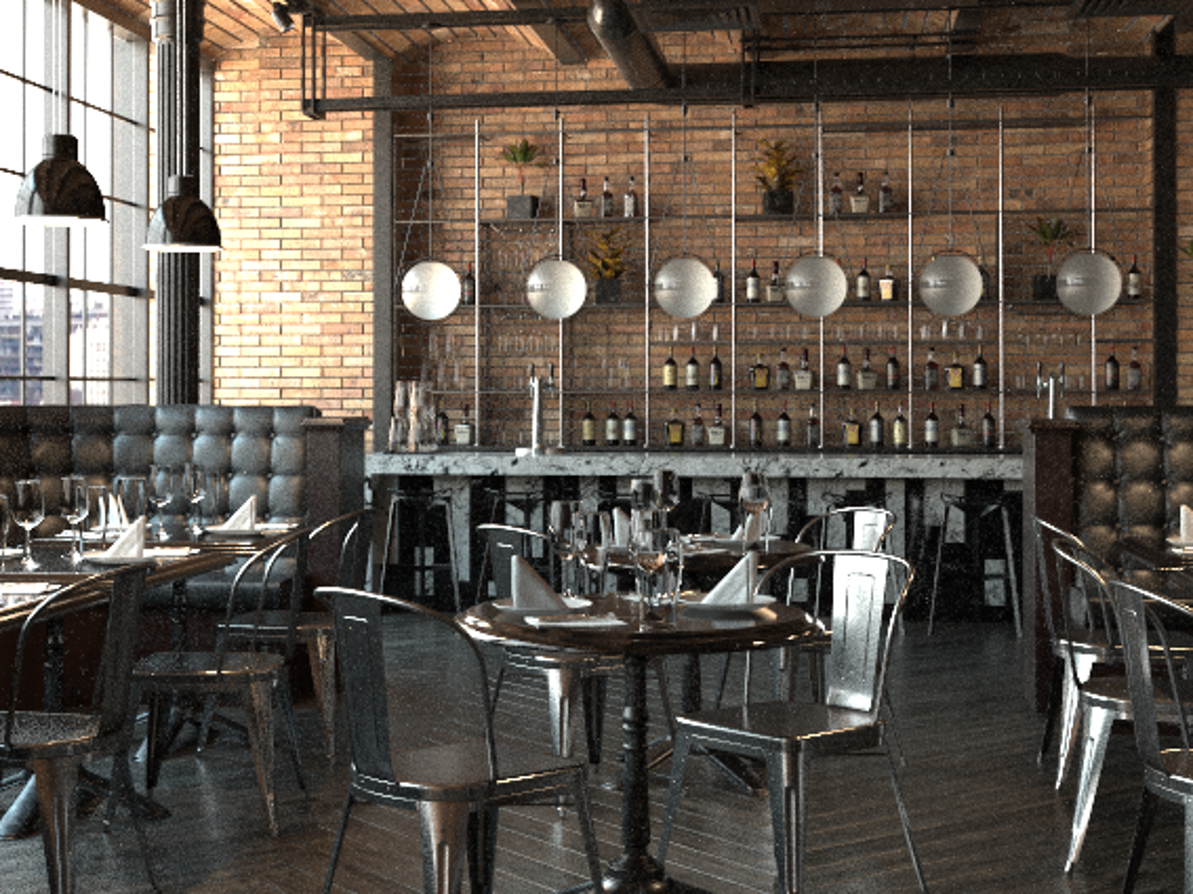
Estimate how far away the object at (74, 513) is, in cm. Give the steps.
Endpoints: (76, 474), (78, 563)
Physical size ≈ 27.4 cm
Apparent size = √((78 − 76)² + (563 − 474)²) = 89 px
Focal length ≈ 1870 px
Distance from the camera = focal length × physical size / apparent size = 1870 × 27.4 / 89 = 575.7 cm
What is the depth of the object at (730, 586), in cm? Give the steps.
Endpoints: (691, 602), (774, 602)
Physical size ≈ 19.6 cm
Apparent size = 774 − 691 = 83 px
Distance from the camera = focal length × physical size / apparent size = 1870 × 19.6 / 83 = 441.6 cm
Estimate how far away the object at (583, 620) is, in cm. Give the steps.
Endpoints: (523, 619), (643, 621)
Physical size ≈ 26.6 cm
Apparent size = √((643 − 523)² + (621 − 619)²) = 120 px
Distance from the camera = focal length × physical size / apparent size = 1870 × 26.6 / 120 = 414.5 cm
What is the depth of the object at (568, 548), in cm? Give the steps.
Endpoints: (566, 501), (575, 595)
Physical size ≈ 22.8 cm
Apparent size = √((575 − 566)² + (595 − 501)²) = 94 px
Distance from the camera = focal length × physical size / apparent size = 1870 × 22.8 / 94 = 453.6 cm
